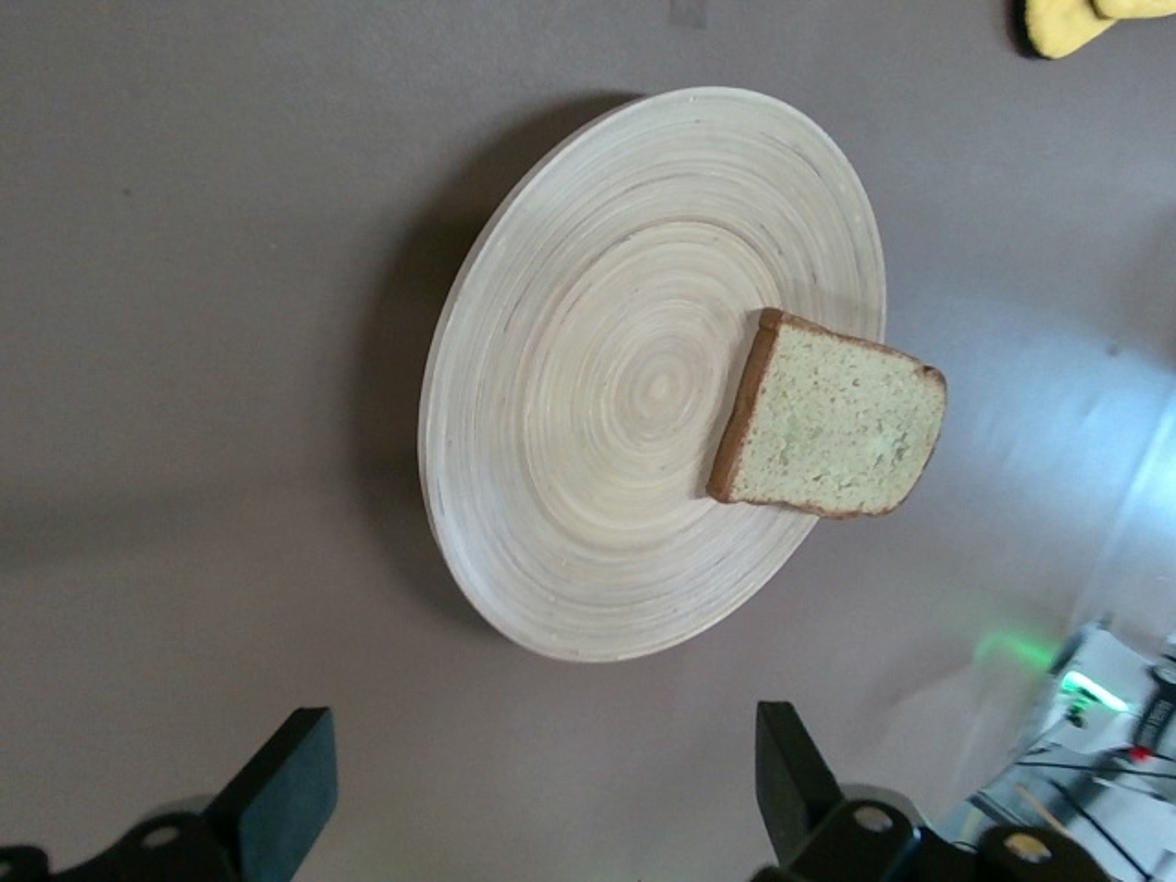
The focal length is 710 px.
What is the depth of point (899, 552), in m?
0.646
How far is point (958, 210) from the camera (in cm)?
50.4
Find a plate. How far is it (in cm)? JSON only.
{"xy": [588, 405], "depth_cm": 36.7}
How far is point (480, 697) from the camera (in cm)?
41.6
